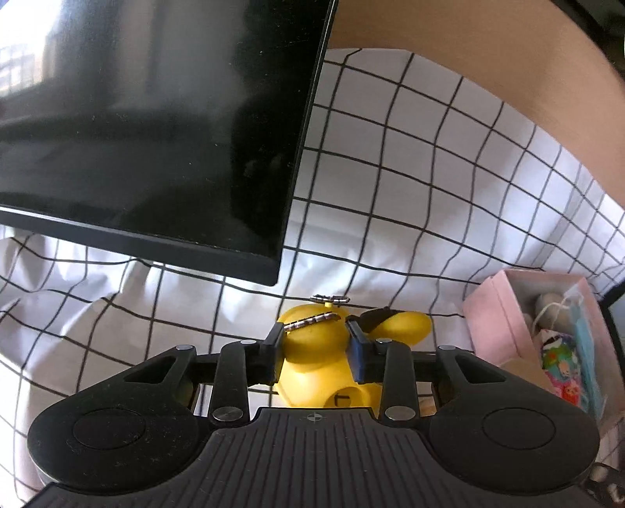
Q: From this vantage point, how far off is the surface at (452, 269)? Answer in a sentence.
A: The surface at (452, 269) appears at a camera distance of 257 millimeters.
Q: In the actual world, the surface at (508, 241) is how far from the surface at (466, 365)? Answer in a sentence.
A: The actual distance between the surface at (508, 241) and the surface at (466, 365) is close to 241 millimeters.
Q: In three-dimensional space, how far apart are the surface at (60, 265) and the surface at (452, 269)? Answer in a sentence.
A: Measured in 3D, the distance from the surface at (60, 265) to the surface at (452, 269) is 337 millimeters.
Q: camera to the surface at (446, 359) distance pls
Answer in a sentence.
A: The photo places the surface at (446, 359) at a depth of 84 millimeters.
